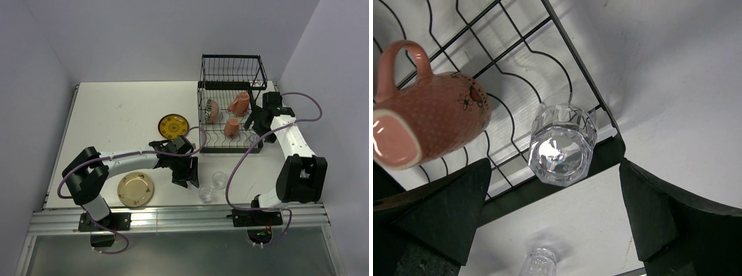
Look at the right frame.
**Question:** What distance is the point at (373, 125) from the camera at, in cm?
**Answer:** 14 cm, roughly.

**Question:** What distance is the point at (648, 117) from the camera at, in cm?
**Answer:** 24 cm, roughly.

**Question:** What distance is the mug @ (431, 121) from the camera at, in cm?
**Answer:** 16 cm, roughly.

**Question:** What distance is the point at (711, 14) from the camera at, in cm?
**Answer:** 19 cm, roughly.

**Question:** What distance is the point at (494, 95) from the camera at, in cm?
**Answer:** 24 cm, roughly.

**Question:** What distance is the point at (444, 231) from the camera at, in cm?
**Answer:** 9 cm, roughly.

